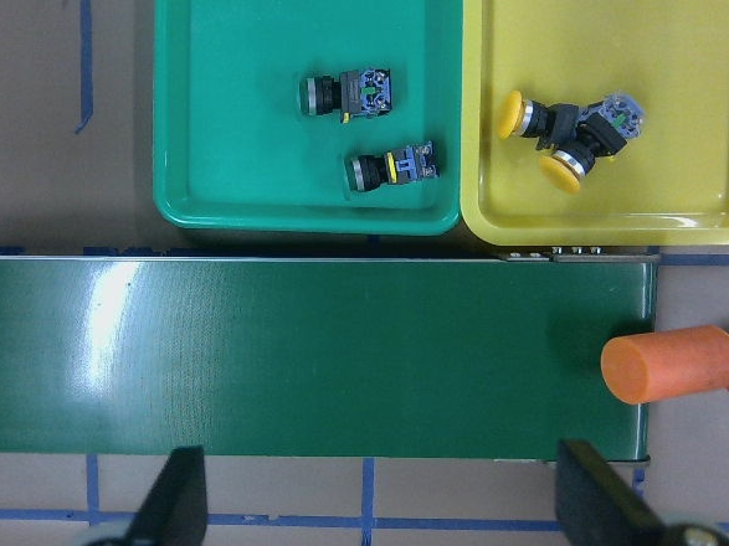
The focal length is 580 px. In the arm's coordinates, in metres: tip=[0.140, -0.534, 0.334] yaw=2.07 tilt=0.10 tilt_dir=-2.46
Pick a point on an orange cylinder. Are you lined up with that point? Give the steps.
Orange cylinder: at (647, 366)
Where the gripper would land: (358, 320)
Error right in the image ≈ 0.200 m
Error up in the image ≈ -0.033 m
Image right, in the arm's axes = (cos(yaw), sin(yaw)) = (cos(2.07), sin(2.07)) = (-0.479, 0.878)
Image up, in the arm's axes = (-sin(yaw), cos(yaw)) = (-0.878, -0.479)
Move = error right * image right + error up * image up = 0.200 * (-0.479, 0.878) + (-0.033) * (-0.878, -0.479) = (-0.067, 0.191) m
New position = tip + move = (0.140, -0.534) + (-0.067, 0.191) = (0.073, -0.343) m
Distance to move = sqrt((-0.067)^2 + 0.191^2) = 0.202 m
Lined up (within 0.02 m)? 0.202 >= 0.02, so no
